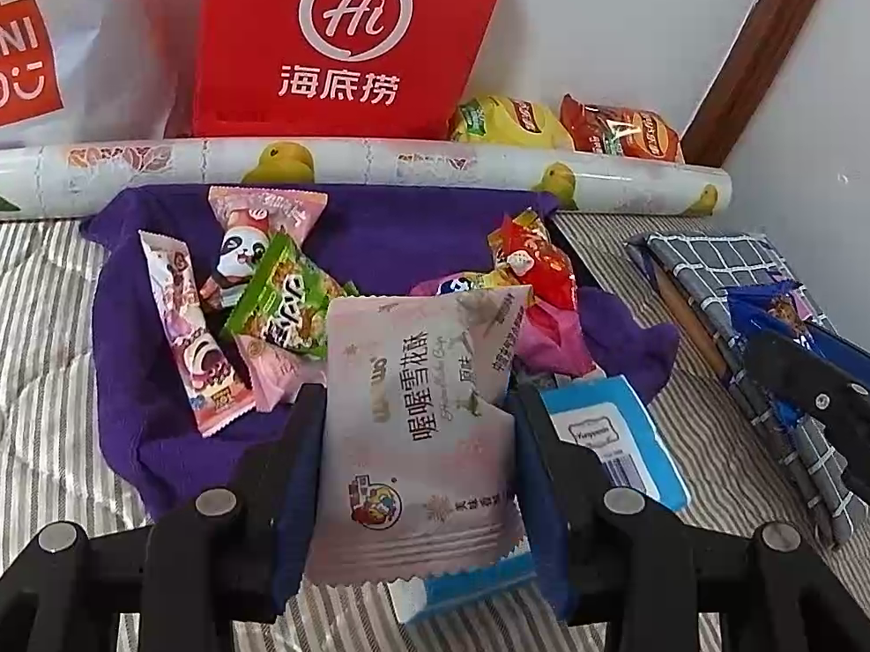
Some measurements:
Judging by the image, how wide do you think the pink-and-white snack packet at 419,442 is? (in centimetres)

3.7cm

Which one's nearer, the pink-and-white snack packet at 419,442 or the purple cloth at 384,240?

the pink-and-white snack packet

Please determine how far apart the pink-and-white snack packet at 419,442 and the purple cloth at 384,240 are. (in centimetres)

32.3cm

